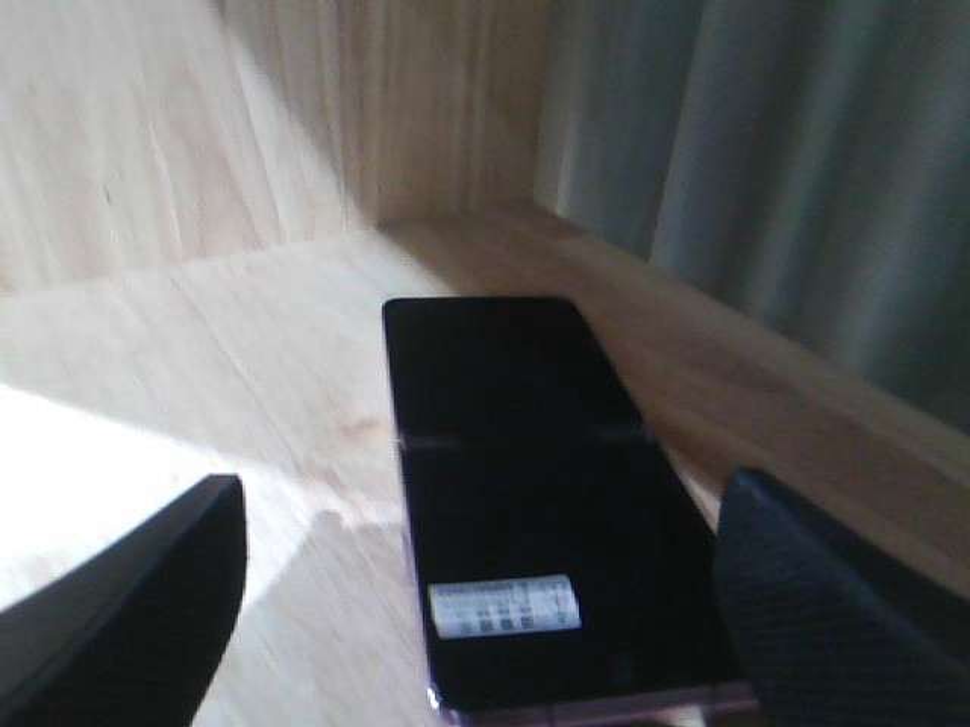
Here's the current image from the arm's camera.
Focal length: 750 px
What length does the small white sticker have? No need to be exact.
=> 0.03 m
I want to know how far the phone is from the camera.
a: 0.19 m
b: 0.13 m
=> a
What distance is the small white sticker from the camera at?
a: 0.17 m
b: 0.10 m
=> a
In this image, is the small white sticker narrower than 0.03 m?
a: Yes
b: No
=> a
